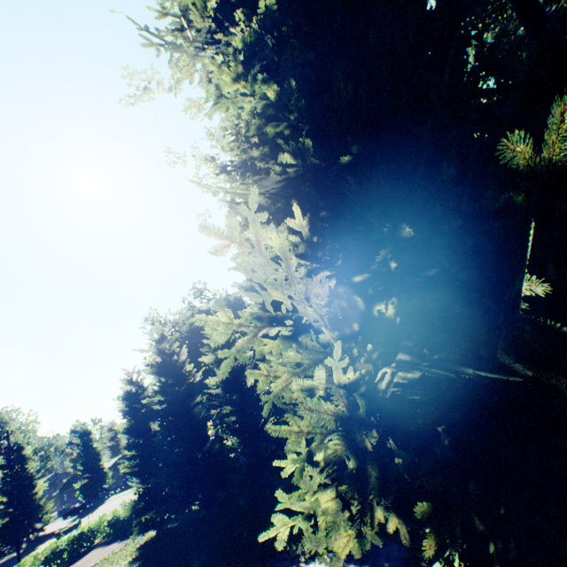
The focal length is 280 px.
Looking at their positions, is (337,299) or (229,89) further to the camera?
(229,89)

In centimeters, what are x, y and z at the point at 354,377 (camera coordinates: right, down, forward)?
(104, 137, 413)

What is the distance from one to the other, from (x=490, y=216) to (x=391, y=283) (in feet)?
8.27

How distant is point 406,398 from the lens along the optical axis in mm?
4555

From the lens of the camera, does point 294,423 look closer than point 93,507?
Yes

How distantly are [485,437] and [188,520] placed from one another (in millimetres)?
23985

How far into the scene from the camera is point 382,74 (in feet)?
17.1

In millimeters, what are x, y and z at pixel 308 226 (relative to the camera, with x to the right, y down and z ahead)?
(452, -1023, 5074)

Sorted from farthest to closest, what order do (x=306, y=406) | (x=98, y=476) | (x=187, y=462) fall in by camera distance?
(x=98, y=476) > (x=187, y=462) > (x=306, y=406)

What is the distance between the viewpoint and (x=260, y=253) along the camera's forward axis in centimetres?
464

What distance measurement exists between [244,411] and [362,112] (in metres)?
18.8

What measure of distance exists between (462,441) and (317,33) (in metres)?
7.66

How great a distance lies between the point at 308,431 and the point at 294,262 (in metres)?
3.18

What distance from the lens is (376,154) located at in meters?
5.75

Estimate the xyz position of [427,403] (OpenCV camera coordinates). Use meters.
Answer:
(2.23, 1.86, 4.40)

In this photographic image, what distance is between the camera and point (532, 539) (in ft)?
10.2

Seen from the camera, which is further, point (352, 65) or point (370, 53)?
point (352, 65)

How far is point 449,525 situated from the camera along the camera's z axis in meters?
3.33

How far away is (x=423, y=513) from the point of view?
322 centimetres

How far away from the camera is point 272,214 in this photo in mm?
6297

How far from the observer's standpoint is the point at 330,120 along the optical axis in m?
5.89

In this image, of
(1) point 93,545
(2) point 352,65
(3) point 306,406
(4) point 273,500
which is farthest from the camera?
(1) point 93,545

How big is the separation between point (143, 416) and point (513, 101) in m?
26.5
